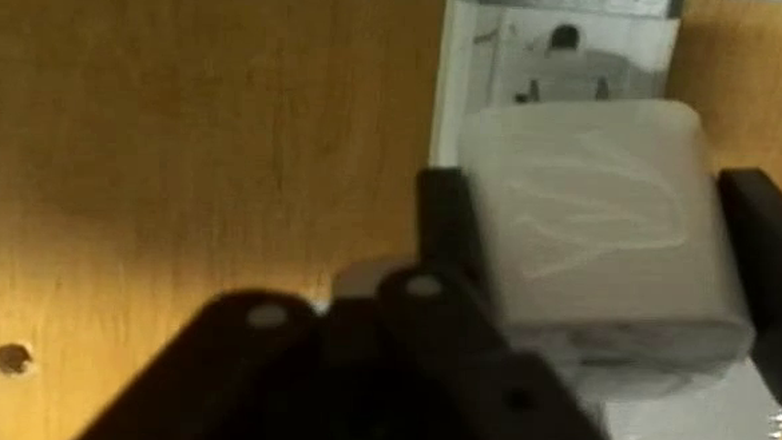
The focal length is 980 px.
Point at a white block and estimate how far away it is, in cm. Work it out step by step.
Location: (596, 207)
Edge pixels: (571, 100), (642, 399)
Size in the image = √((642 − 571)² + (399 − 100)²) = 307 px
True size ≈ 5.2 cm
Distance from the camera = focal length × true size / size in the image = 980 × 5.2 / 307 = 16.6 cm
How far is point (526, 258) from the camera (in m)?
0.152
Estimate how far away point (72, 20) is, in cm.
21.1
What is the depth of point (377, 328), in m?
0.118
